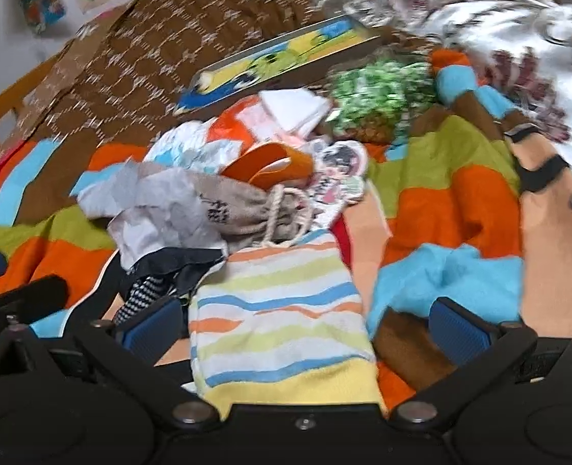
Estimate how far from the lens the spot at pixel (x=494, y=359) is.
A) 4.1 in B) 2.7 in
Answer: B)
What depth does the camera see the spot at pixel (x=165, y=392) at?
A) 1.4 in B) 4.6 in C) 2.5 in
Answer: C)
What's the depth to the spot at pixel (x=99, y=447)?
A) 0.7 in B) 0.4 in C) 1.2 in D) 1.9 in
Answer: D)
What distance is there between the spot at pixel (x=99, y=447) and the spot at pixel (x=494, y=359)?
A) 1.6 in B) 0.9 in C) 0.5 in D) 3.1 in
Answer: D)
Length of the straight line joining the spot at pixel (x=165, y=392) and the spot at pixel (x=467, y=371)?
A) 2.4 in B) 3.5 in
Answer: A)
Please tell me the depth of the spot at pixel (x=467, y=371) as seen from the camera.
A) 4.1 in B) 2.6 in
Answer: B)
